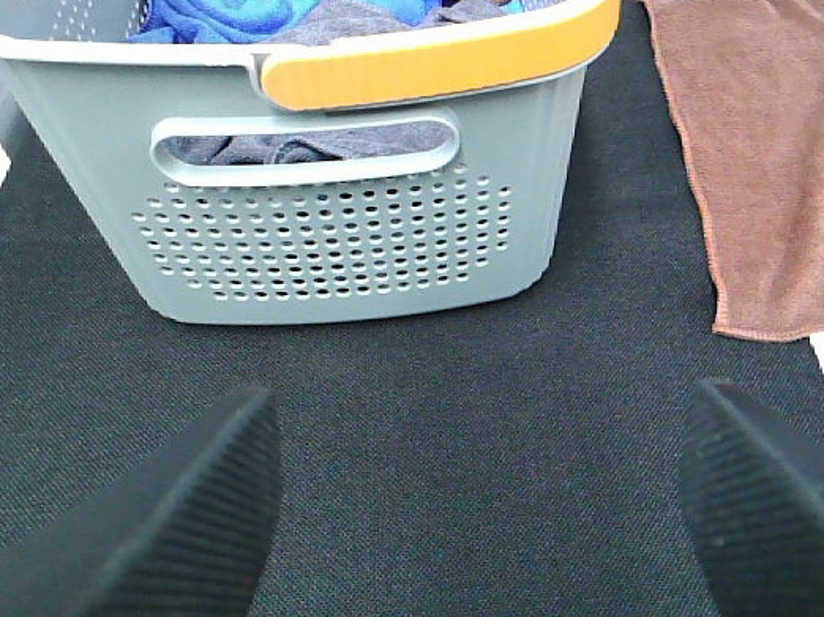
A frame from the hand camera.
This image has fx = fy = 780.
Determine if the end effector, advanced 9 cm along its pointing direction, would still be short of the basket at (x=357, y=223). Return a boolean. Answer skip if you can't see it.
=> True
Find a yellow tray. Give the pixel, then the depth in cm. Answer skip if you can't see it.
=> skip
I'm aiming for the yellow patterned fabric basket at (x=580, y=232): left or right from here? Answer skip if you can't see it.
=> skip
